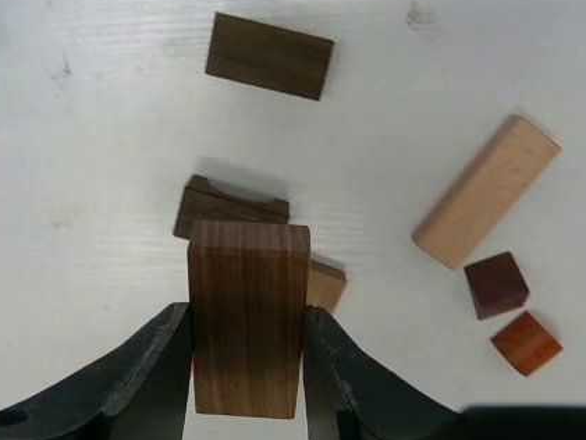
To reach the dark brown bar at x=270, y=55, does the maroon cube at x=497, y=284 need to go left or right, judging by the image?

left

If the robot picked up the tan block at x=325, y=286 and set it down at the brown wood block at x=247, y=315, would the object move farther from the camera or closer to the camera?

closer

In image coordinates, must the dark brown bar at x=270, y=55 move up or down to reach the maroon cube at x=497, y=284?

down

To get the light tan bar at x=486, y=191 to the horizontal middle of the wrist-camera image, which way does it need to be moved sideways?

left

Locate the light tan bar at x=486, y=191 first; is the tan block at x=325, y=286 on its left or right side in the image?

left

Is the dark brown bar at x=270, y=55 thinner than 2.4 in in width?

yes

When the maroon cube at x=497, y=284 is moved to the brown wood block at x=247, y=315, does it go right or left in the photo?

left

